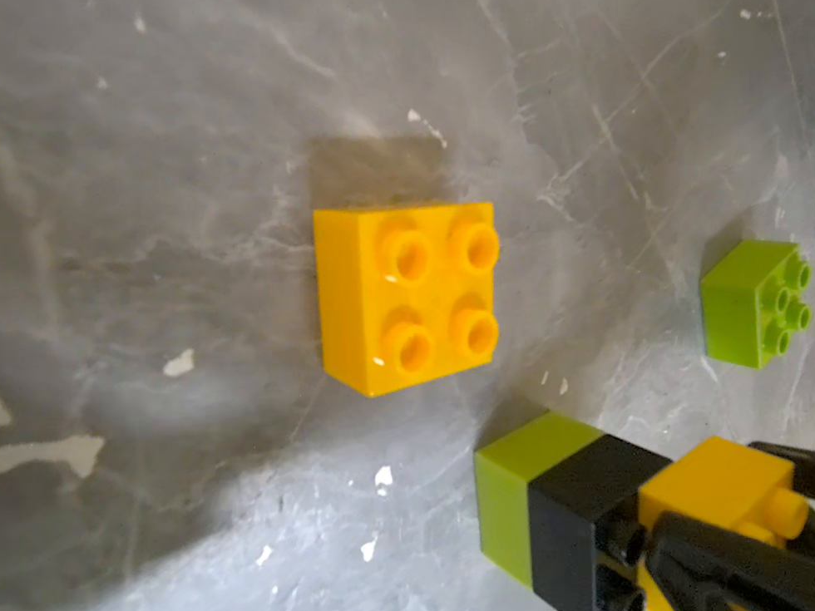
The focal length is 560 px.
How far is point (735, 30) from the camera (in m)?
0.18
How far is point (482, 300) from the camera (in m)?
0.11
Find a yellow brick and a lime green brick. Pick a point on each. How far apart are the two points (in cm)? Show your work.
Yellow brick: at (405, 264), depth ≈ 10.0 cm
Lime green brick: at (538, 445), depth ≈ 14.7 cm
Difference across the image ≈ 5.3 cm
Depth difference = 14.7 - 10.0 = 4.7 cm
Straight-line distance = √(difference across the image² + depth difference²) = √(5.3² + 4.7²) = 7.1 cm
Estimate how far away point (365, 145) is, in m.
0.11
